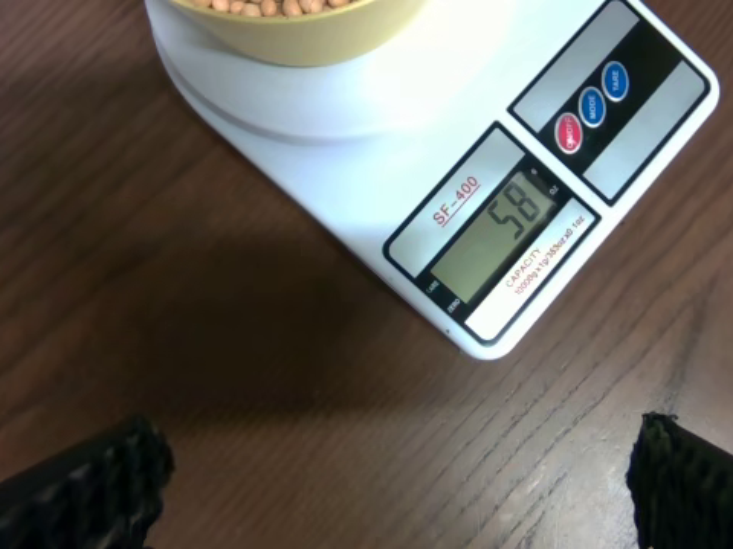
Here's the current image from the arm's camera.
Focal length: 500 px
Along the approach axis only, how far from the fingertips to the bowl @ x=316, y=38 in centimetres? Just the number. 8.8
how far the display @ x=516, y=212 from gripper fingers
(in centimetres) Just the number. 11.7
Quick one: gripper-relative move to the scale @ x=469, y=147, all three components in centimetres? 2.5 right, 3.3 up, 11.9 forward
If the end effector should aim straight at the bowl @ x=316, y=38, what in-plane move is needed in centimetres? 2.5 left, 7.1 up
